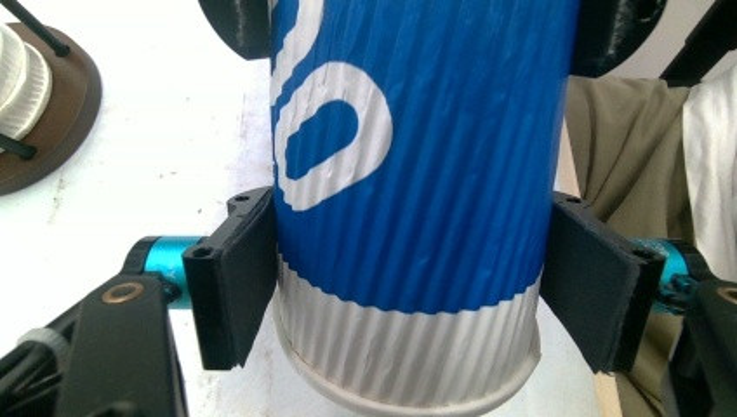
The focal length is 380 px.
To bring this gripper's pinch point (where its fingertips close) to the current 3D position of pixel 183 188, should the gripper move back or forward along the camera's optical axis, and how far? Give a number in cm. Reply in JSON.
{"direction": "forward", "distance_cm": 8.3}

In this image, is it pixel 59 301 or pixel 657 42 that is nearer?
pixel 59 301

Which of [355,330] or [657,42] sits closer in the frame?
[355,330]

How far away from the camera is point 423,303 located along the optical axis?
0.220ft

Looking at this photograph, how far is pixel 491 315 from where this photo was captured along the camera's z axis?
0.229 feet

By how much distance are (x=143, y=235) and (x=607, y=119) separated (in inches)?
12.69

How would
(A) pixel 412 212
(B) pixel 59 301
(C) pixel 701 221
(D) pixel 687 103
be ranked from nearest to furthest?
(A) pixel 412 212, (B) pixel 59 301, (C) pixel 701 221, (D) pixel 687 103

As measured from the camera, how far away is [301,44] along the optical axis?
60mm

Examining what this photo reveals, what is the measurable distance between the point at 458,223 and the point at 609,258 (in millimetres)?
30

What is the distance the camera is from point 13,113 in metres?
0.188

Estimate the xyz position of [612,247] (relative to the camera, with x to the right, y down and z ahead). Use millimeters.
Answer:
(44, 7, 68)

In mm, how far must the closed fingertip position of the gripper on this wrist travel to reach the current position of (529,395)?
106

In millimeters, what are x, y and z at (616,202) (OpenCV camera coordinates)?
(186, -4, 282)

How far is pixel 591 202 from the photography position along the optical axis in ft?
0.931

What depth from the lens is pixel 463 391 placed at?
0.238ft

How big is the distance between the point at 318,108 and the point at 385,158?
0.014m

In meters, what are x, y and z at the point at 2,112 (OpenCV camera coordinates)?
(-0.178, -0.047, 0.183)

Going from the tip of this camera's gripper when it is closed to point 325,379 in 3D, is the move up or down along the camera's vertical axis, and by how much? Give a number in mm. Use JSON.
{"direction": "down", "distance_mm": 28}

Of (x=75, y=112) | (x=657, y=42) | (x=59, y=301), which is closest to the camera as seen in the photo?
(x=59, y=301)

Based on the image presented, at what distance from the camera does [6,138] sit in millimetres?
181

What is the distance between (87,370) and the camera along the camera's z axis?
0.047 metres

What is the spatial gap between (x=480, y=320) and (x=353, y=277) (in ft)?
0.081

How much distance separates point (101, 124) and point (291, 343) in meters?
0.199

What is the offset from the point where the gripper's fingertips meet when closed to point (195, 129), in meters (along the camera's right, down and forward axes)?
(-0.105, -0.051, 0.094)

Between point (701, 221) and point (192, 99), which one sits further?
point (701, 221)

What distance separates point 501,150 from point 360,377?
50 mm

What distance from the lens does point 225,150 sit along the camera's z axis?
0.202 m
